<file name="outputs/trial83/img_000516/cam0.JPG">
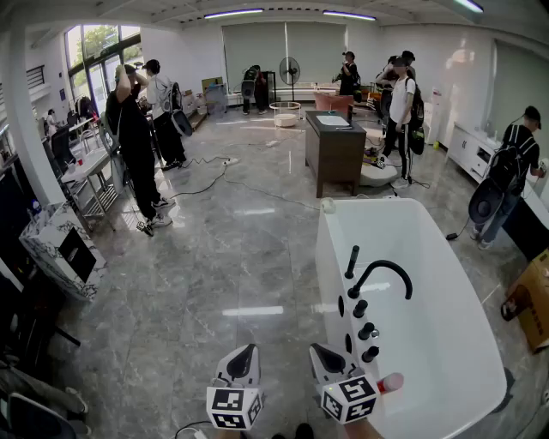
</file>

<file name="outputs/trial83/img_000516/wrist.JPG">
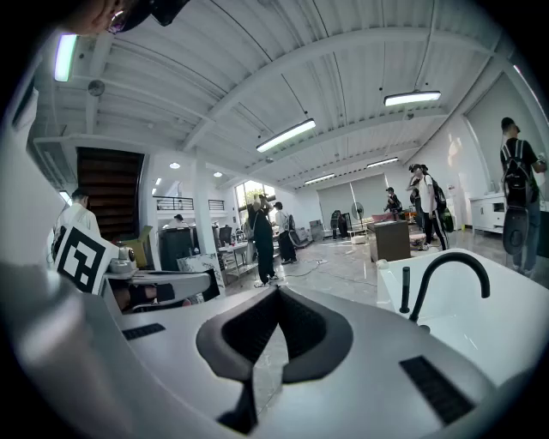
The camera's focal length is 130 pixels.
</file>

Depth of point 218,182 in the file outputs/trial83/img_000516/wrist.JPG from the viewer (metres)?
Estimated at 6.62m.

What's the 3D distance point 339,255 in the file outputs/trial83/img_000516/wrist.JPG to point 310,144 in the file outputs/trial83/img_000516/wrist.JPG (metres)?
~4.10m

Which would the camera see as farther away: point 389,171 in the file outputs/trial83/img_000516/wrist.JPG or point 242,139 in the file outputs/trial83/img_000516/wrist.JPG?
Point 389,171 in the file outputs/trial83/img_000516/wrist.JPG, it's more distant.

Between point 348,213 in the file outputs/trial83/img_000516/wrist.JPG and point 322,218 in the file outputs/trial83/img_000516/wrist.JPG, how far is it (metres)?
My estimate is 1.40m.

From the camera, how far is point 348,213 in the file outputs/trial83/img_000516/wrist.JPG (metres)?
Looks like 6.30m.

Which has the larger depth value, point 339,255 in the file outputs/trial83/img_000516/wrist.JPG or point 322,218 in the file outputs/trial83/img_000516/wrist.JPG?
Point 322,218 in the file outputs/trial83/img_000516/wrist.JPG, by depth.

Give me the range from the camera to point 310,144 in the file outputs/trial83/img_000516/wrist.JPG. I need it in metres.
Its depth is about 3.95m.

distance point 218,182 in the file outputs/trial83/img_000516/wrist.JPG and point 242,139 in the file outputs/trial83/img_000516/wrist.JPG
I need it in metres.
Close to 3.78m.

